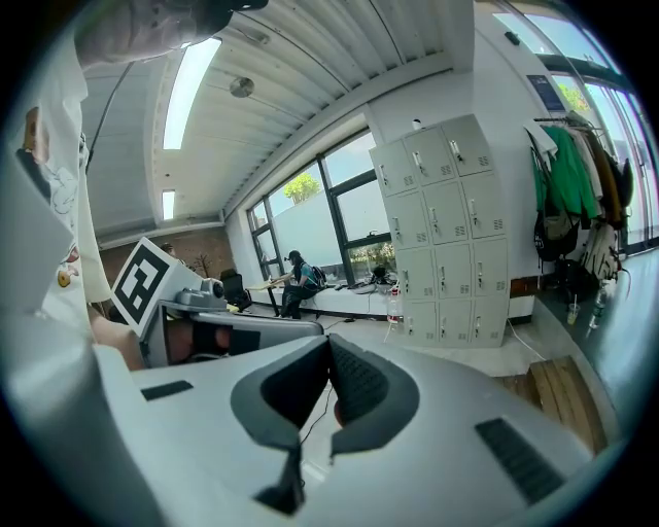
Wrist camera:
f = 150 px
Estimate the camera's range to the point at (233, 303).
280 cm
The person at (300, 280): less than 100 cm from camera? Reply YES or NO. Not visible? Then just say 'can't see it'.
NO
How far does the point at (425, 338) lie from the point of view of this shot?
124 cm
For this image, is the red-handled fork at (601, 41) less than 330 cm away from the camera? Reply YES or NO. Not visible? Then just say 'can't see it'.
can't see it
